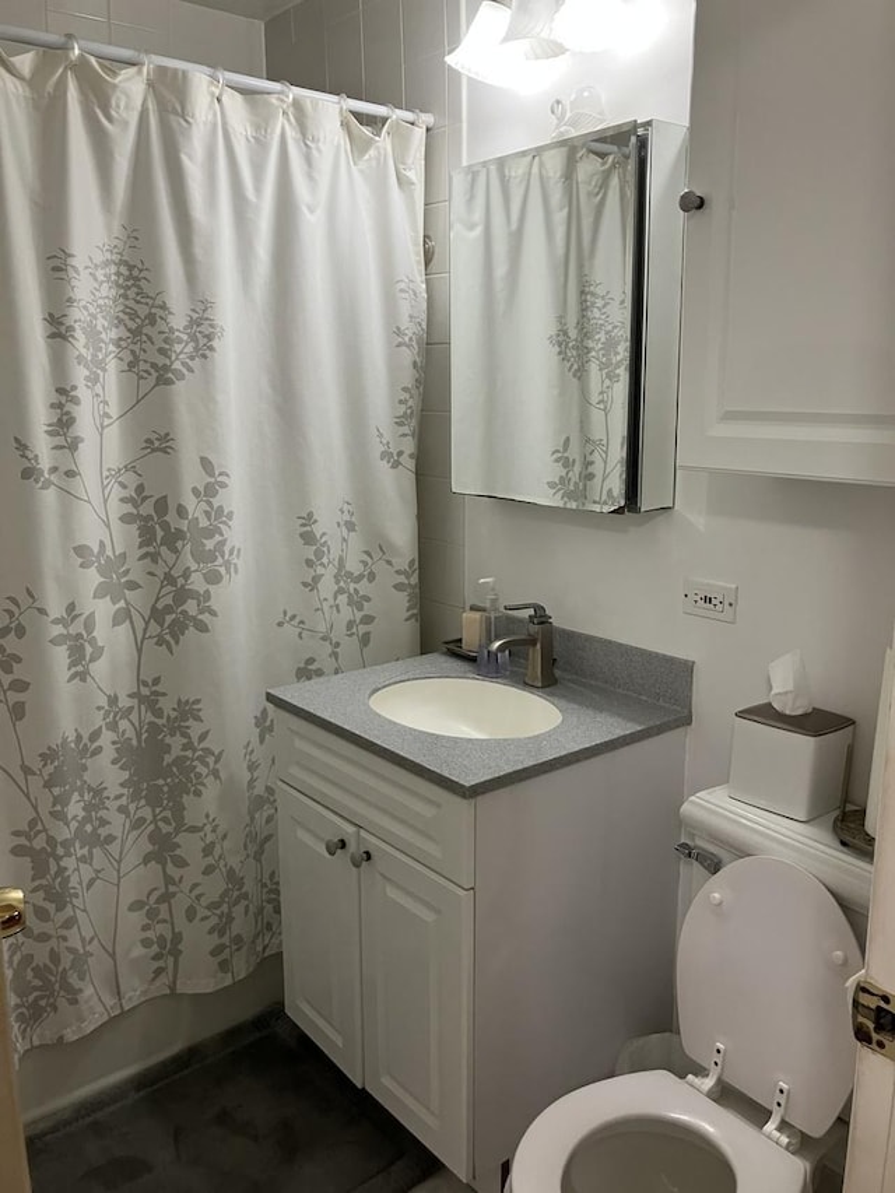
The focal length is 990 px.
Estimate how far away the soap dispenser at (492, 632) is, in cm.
207.4
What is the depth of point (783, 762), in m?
1.52
